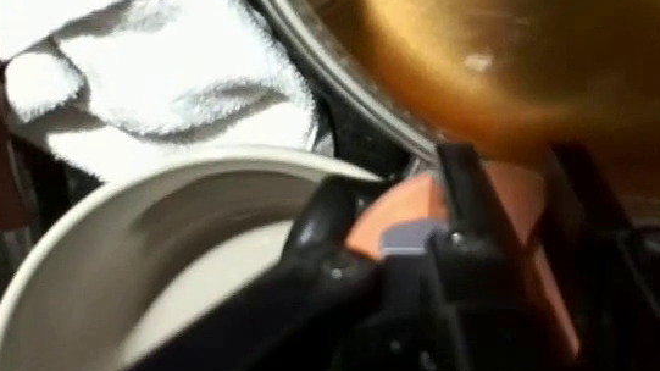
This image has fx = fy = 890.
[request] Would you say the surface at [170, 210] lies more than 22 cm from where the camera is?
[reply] Yes
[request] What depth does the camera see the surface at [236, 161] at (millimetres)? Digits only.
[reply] 255
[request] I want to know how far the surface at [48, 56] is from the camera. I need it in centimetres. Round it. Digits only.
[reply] 29
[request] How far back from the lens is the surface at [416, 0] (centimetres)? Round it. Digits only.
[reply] 28
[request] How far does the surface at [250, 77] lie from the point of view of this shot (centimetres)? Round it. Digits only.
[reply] 29
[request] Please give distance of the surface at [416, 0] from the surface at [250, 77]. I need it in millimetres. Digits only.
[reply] 59
